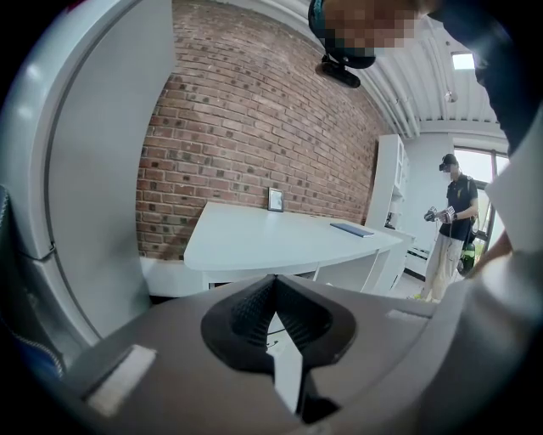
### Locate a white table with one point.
(280, 237)

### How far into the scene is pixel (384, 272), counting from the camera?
~111.4 cm

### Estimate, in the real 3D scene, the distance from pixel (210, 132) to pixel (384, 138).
~188.9 cm

